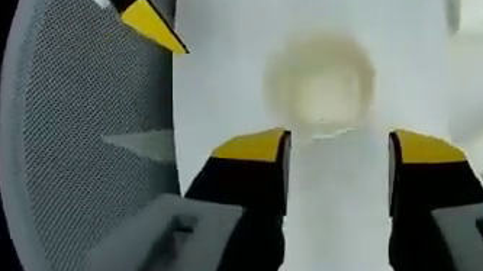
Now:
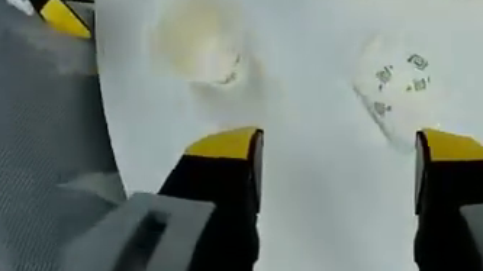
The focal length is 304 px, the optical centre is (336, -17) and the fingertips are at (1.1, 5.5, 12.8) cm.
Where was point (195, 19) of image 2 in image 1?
[322, 63]
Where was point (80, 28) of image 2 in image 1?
[166, 35]
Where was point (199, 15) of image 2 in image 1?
[329, 60]
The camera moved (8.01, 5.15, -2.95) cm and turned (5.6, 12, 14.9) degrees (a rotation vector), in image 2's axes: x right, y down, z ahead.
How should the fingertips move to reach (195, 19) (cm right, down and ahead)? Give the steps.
In image 1: (322, 63)
Lens distortion: too large to triangulate
Depth: about 20.4 cm
Right of the camera: about -10.4 cm
Down from the camera: about 2.6 cm
From the fingertips = (right, down, depth) - fingertips = (-10.4, 2.6, 20.4) - (1.1, 5.5, 12.8) = (-11.5, -2.9, 7.6) cm
Would the fingertips close on that exact spot? no
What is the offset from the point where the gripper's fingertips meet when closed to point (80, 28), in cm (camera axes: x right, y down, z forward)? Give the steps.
In image 1: (166, 35)
Lens distortion: significant, but it mostly cancels in the depth
Without the rotation = (166, 35) rotated by (-5.6, -12, -14.9) degrees = (91, 136)
Disparity in y = 136 - 28 = 108 px
Pixels from centre = 136 - (-17) = 153 px
Depth = (focal length * move down - pixels from centre * move ahead) / disparity = (304 * 5.15 - 153 * (-2.95)) / 108 = (1565.6 - (-451.35)) / 108 = 2016.95 / 108 = 18.7 cm
Right of the camera: about -21.7 cm
Down from the camera: about 3.8 cm
From the fingertips = (right, down, depth) - fingertips = (-21.7, 3.8, 18.7) - (1.1, 5.5, 12.8) = (-22.8, -1.7, 5.9) cm
Would the fingertips close on that exact spot? no
